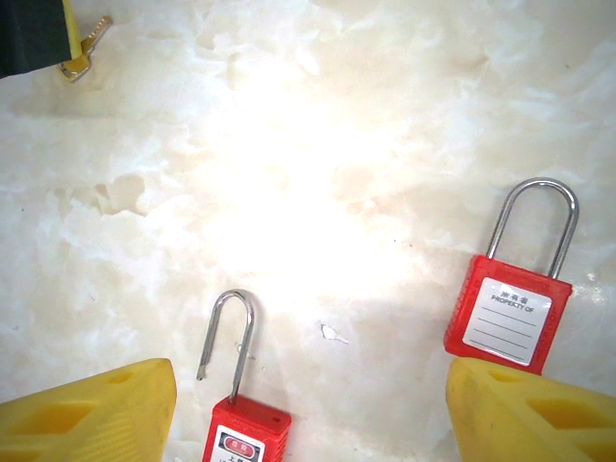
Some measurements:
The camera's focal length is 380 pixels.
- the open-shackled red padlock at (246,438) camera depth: 190mm
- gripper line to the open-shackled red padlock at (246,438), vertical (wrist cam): Down 103mm
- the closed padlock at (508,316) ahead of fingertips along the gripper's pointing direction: 59mm
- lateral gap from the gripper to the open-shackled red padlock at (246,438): Left 32mm
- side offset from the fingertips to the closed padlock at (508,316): Right 84mm
